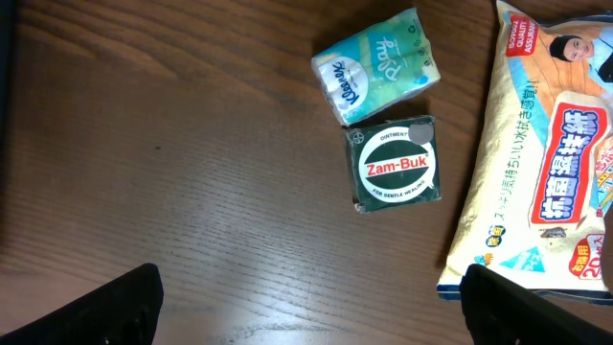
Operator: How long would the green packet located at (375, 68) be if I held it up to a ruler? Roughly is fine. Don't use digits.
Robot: three inches
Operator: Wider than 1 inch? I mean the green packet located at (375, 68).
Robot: yep
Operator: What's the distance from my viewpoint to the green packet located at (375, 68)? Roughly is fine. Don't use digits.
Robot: eight inches
